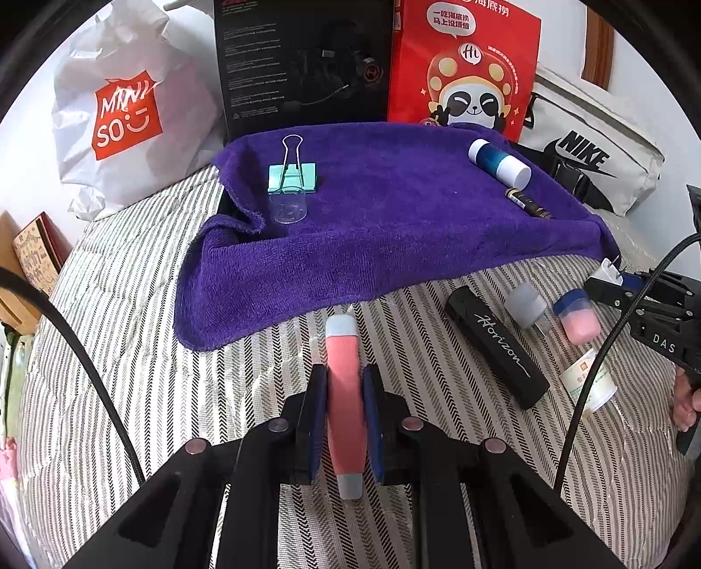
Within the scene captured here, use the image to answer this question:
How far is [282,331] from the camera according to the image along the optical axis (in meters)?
0.141

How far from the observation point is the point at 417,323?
14.6 cm

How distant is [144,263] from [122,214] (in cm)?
13.4

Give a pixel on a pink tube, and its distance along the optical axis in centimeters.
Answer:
(346,395), 10.5 centimeters

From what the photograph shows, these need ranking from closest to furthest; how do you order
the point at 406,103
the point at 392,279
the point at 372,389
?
the point at 372,389, the point at 392,279, the point at 406,103

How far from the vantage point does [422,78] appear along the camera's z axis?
261 millimetres

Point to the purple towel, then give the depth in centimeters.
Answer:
(394, 236), 13.8 centimeters

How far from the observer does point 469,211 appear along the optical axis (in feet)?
0.703

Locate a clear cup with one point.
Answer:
[288, 208]

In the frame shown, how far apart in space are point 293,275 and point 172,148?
0.243m

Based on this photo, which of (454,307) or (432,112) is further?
(432,112)

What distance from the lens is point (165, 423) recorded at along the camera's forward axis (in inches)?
3.98

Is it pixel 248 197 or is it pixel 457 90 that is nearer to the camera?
pixel 248 197

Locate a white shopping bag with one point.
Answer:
(125, 118)

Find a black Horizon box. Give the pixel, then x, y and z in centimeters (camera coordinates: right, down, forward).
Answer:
[498, 346], at (7.8, 3.2, 12.4)

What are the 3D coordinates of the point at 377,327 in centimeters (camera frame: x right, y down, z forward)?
(1.5, 2.3, 14.4)

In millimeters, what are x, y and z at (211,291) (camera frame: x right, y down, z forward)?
(-72, 3, 127)

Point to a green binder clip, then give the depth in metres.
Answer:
(291,175), 0.218 metres

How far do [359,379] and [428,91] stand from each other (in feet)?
1.146

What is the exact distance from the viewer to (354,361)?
118mm

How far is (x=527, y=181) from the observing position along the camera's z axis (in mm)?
247

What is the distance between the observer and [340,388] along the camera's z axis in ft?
0.353

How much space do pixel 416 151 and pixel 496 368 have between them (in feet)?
0.869
